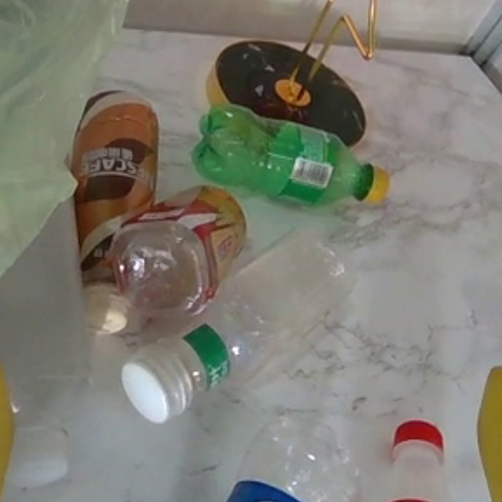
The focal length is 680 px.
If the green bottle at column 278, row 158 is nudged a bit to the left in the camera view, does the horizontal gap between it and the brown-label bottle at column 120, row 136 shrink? yes
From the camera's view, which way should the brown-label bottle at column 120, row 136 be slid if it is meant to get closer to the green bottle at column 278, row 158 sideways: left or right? right
